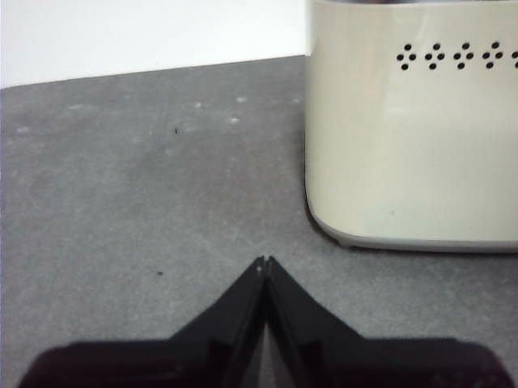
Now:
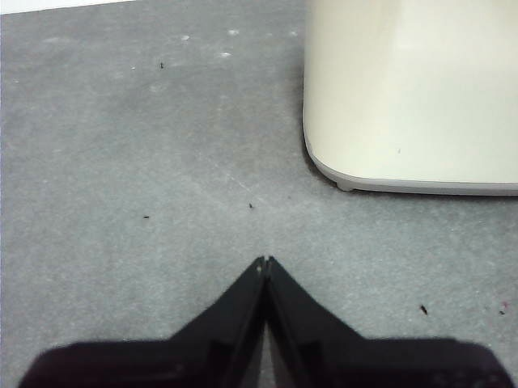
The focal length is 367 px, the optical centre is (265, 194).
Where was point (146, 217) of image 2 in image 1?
[160, 274]
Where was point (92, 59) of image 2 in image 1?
[113, 125]
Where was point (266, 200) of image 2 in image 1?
hidden
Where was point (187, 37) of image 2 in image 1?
[199, 104]
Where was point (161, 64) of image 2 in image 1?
[175, 129]
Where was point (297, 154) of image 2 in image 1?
[300, 213]
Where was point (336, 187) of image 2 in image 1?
[337, 244]
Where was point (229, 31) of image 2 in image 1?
[237, 99]
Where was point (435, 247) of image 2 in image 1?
[432, 303]
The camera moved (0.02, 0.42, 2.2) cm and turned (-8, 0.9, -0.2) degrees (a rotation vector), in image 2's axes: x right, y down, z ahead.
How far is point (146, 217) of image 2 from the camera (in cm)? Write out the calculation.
In image 1: (160, 274)
Lens distortion: small
Without the rotation = (160, 274) rotated by (8, -0.9, 0.2) degrees = (156, 221)
Shift in x = 156 - 146 = 10 px
Pixels from centre = 156 - 265 = -109 px
Depth = (focal length × move right - pixels from centre × move ahead) / shift = (367 × 0.02 - (-109) × 2.2) / 10 = (7.34 - (-239.8)) / 10 = 247.14 / 10 = 24.7 cm
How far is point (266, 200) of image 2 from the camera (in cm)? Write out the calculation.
In image 1: hidden, so can't triangulate
Depth by eye ≈ 25.9 cm
